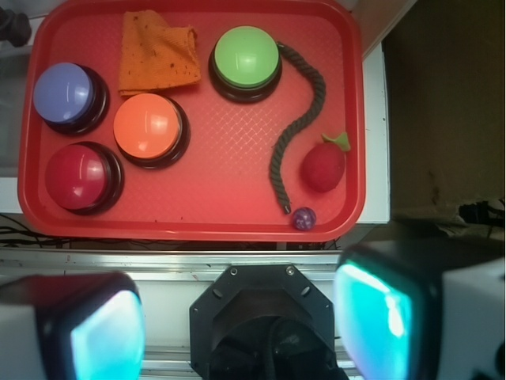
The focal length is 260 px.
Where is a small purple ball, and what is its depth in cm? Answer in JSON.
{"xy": [304, 219], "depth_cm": 28.1}
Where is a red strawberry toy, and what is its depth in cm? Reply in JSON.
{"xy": [325, 165], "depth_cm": 26.9}
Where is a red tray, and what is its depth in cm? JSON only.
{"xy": [198, 214], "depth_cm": 29.4}
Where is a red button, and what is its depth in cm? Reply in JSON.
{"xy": [78, 176], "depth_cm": 26.2}
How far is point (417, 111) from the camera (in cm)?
30.5
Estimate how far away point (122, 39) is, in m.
0.292
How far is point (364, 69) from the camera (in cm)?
31.3
